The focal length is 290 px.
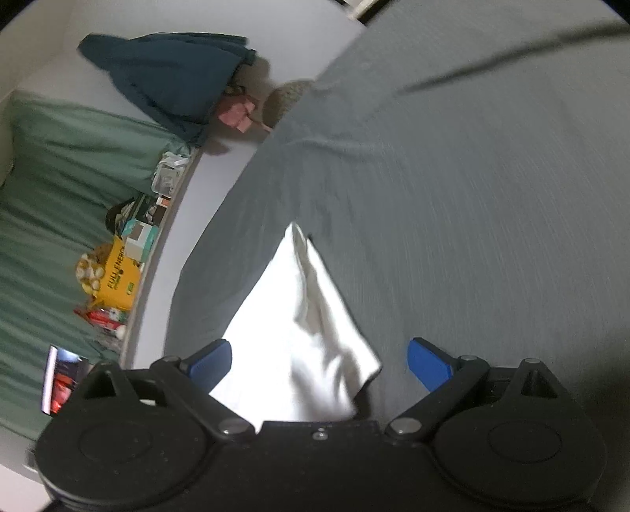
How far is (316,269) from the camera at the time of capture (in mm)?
255

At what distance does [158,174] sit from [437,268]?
1.608 meters

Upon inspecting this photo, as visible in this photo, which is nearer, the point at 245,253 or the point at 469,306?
the point at 469,306

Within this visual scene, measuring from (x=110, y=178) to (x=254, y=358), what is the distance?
1.739 meters

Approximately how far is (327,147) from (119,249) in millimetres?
1400

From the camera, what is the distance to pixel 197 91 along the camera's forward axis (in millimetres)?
1121

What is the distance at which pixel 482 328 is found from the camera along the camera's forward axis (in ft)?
0.407

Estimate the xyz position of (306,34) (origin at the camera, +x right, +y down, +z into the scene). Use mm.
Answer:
(-70, -1277, 1180)

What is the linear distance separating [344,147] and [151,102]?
4.416 feet

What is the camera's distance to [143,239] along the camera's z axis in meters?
1.275

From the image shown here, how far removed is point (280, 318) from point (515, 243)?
0.208m

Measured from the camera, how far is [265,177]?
501 mm

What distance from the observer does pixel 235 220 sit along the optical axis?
568mm

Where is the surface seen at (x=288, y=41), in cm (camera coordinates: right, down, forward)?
(-16.9, -126.0, 121.5)

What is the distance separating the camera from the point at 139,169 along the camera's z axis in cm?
134.8

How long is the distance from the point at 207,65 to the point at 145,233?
890mm

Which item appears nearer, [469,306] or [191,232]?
[469,306]

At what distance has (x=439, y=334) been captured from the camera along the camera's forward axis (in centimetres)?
14.4

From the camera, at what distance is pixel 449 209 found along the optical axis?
164 mm

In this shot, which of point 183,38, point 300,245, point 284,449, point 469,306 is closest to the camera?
point 284,449

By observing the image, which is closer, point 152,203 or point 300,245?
point 300,245

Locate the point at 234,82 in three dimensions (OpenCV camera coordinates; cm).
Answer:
(-46.6, -103.9, 129.7)

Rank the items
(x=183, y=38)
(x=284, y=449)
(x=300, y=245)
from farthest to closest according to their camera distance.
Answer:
(x=183, y=38) > (x=300, y=245) > (x=284, y=449)
